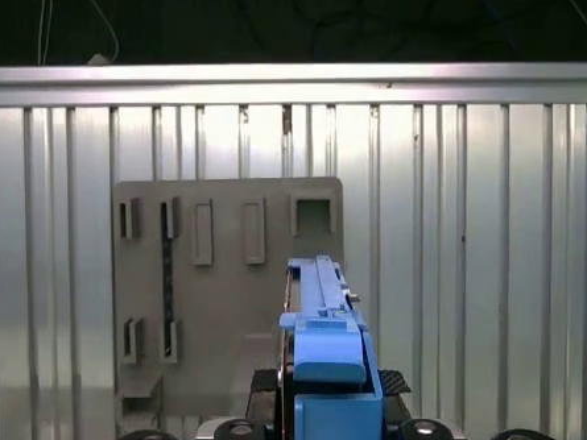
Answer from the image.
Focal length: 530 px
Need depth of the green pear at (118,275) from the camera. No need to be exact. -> This photo doesn't show any green pear.
